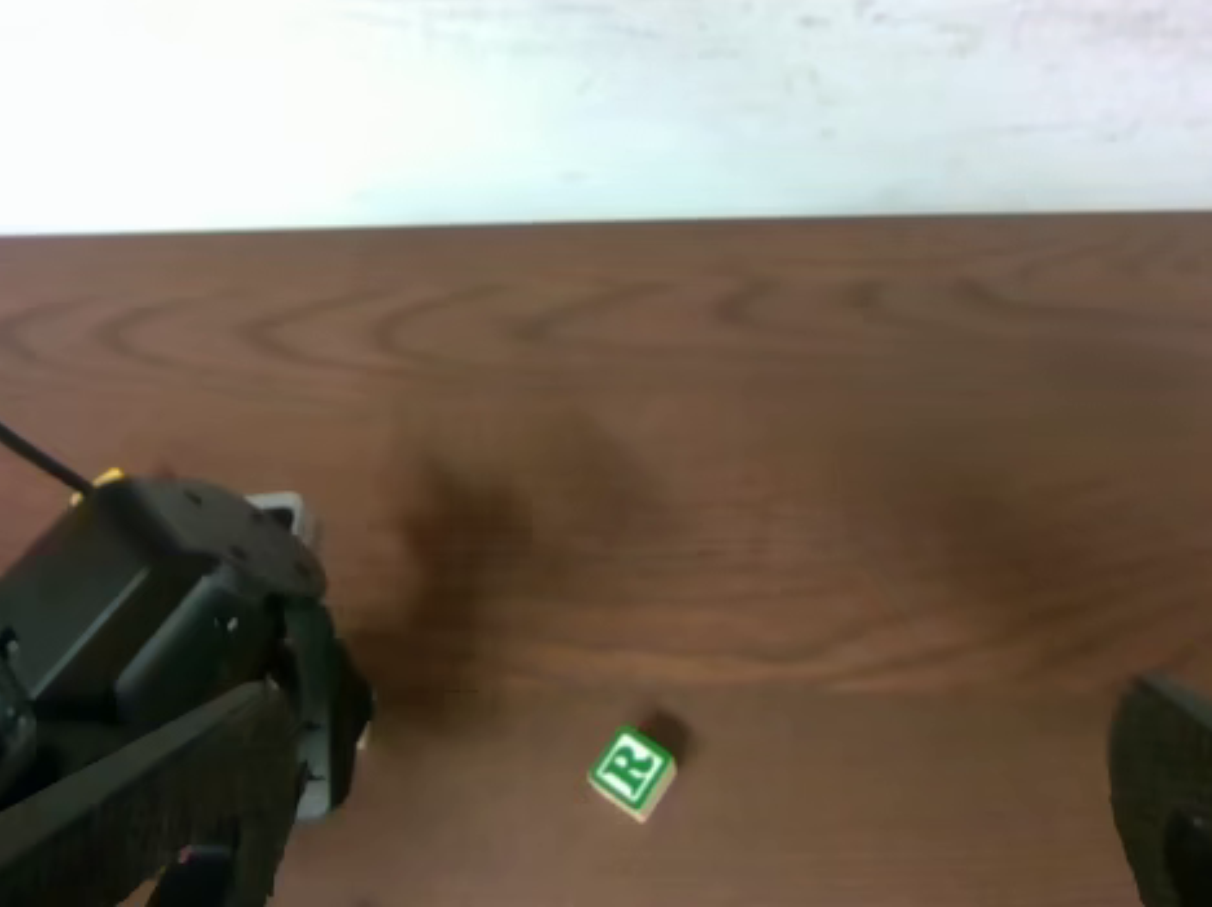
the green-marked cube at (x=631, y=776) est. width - 1.3 in.
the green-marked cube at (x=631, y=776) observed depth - 15.3 in.
